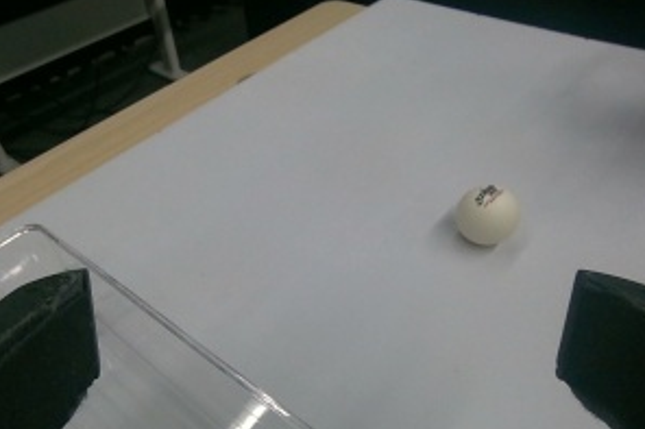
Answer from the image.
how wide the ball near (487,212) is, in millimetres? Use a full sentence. In reality, the ball near (487,212) is 42 mm wide.
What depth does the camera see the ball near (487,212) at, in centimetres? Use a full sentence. The camera sees the ball near (487,212) at a depth of 30.1 cm.
